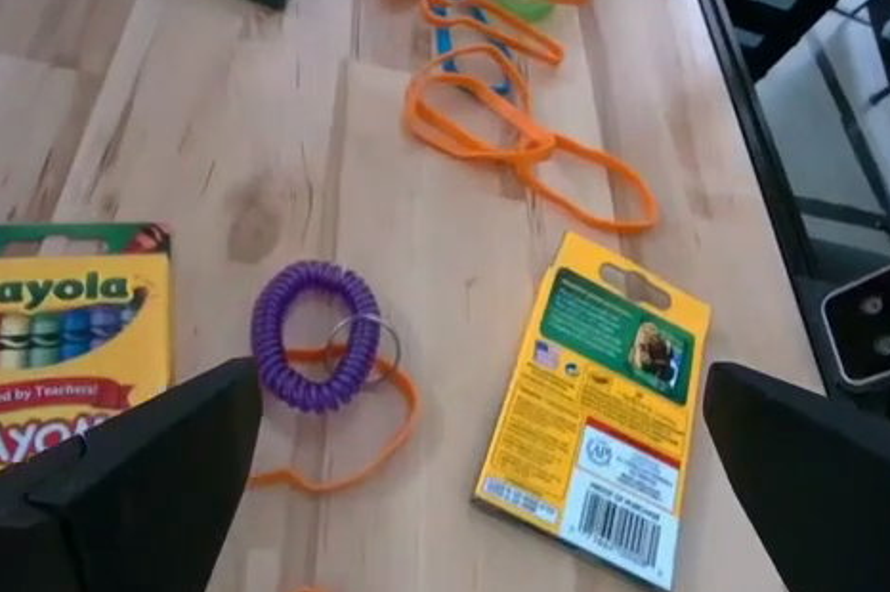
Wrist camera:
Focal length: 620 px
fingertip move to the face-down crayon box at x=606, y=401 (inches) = 2 right / 2 down / 4 forward
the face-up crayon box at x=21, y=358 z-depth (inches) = 7
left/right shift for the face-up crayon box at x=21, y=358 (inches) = 5 left
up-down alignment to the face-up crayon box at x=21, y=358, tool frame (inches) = 1 down
